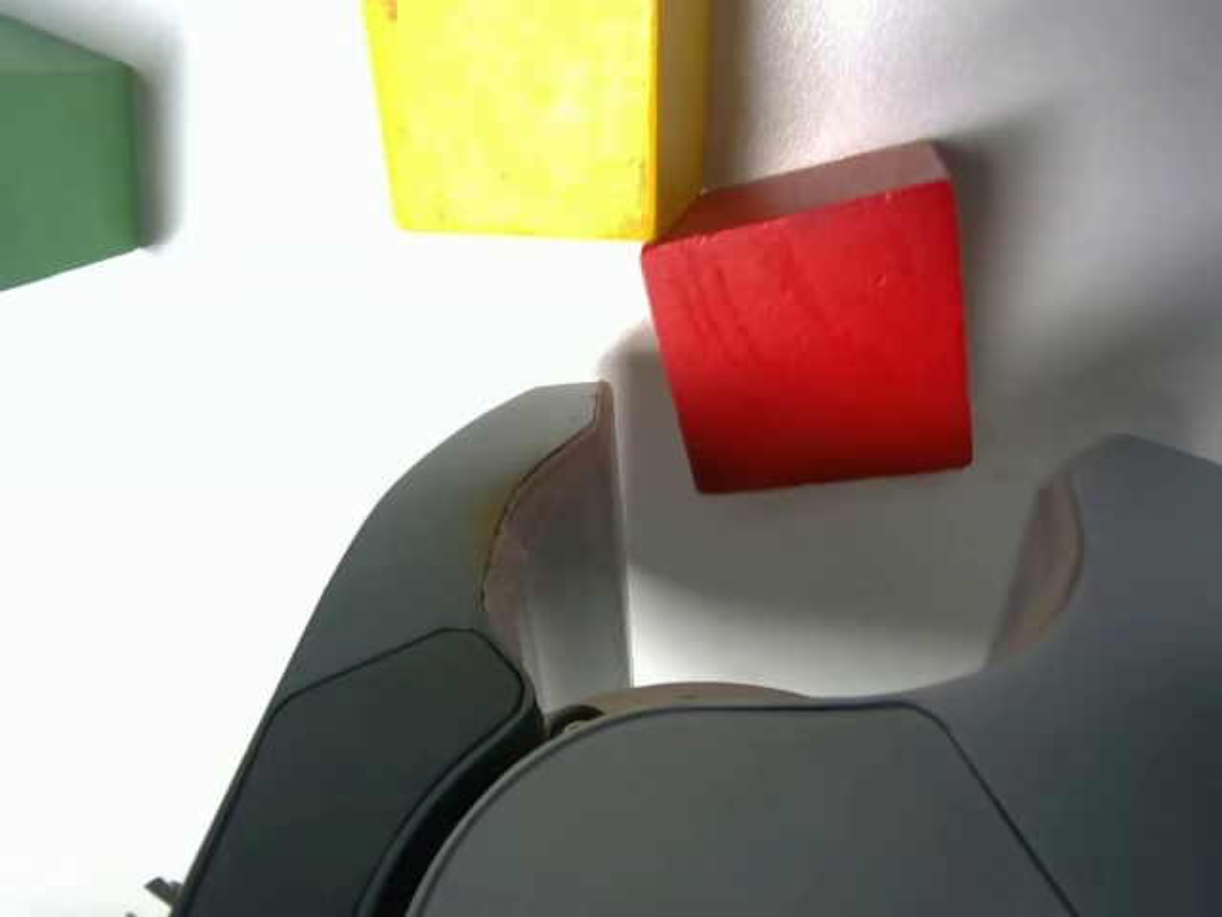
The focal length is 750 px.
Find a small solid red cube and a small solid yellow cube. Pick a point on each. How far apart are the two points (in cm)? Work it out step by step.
Small solid red cube: pixel (812, 329), depth ~ 10.3 cm
Small solid yellow cube: pixel (524, 113), depth ~ 10.0 cm
Difference across the image ~ 4.9 cm
Depth difference = 10.3 - 10.0 = 0.3 cm
Distance = sqrt(difference across the image**2 + depth difference**2) = sqrt(4.9**2 + 0.3**2) = 4.9 cm
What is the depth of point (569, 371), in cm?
15.8
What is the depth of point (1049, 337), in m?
0.128
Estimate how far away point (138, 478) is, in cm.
21.4
